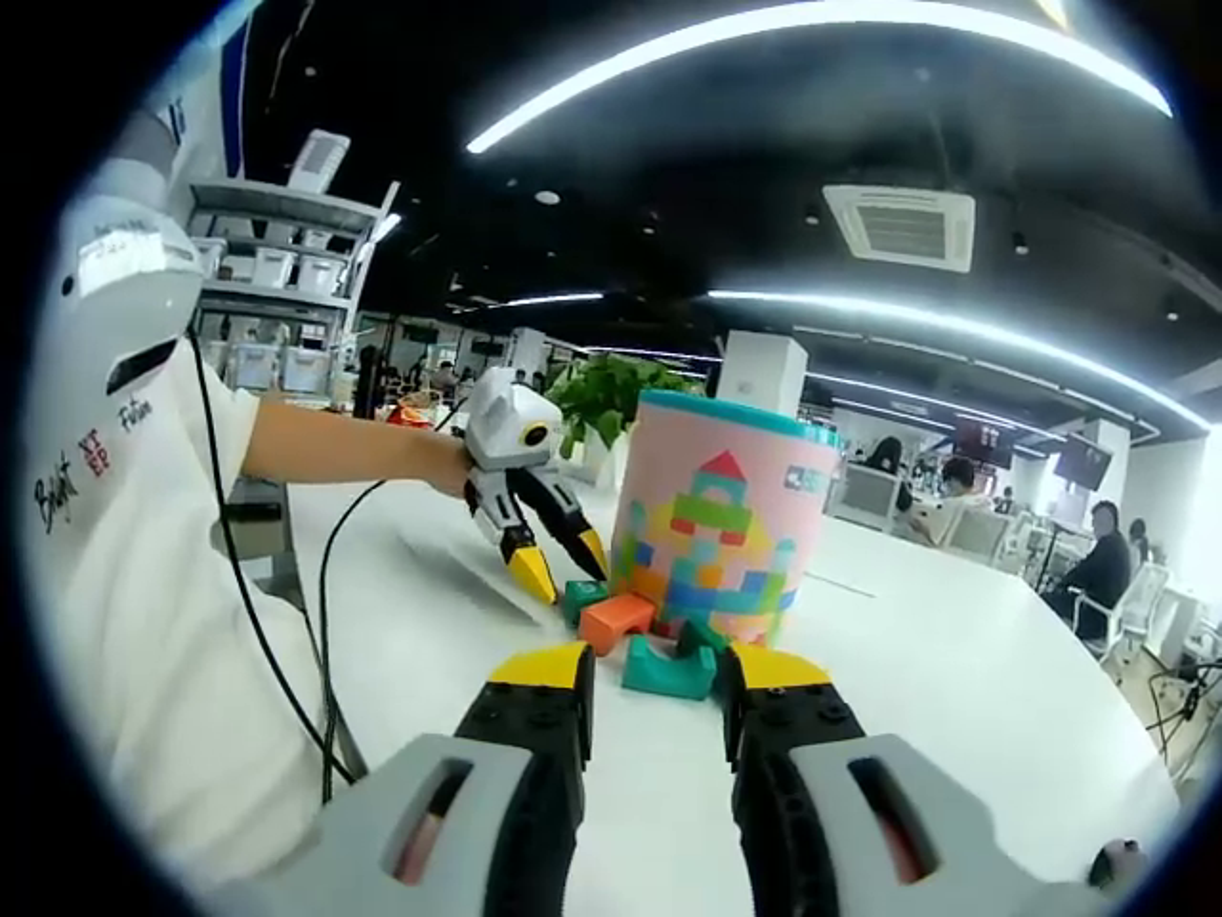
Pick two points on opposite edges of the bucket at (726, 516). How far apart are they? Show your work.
True size ≈ 18.2 cm
Opposite edges: (619, 500), (816, 540)
Size in pixels = √((816 − 619)² + (540 − 500)²) = 201 px
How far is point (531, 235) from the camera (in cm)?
381.1
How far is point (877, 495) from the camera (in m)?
2.368
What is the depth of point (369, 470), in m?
0.336
